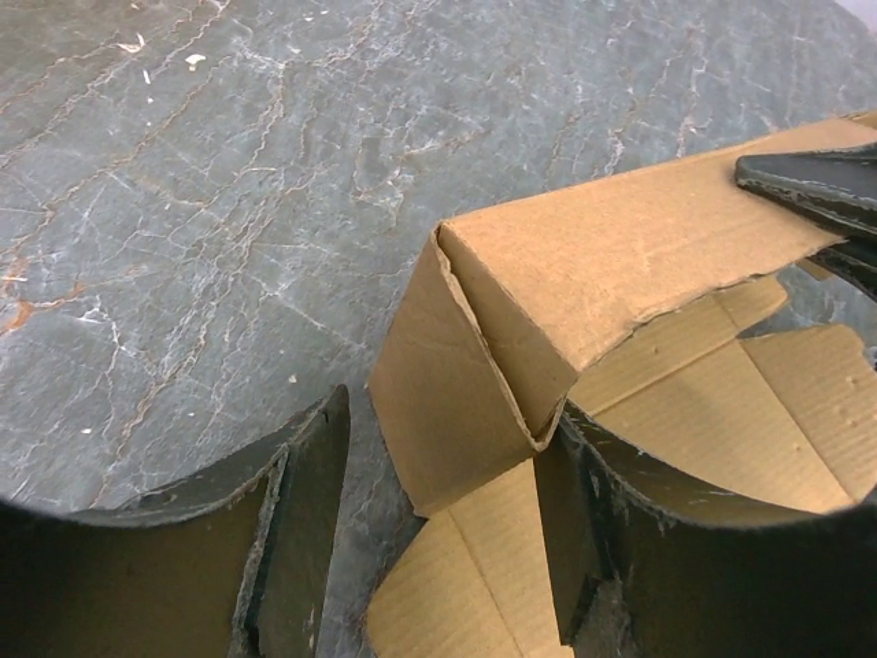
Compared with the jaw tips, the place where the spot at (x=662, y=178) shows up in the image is higher.
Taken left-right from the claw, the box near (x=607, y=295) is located 3.5 cm to the right.
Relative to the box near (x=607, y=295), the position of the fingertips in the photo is lower.
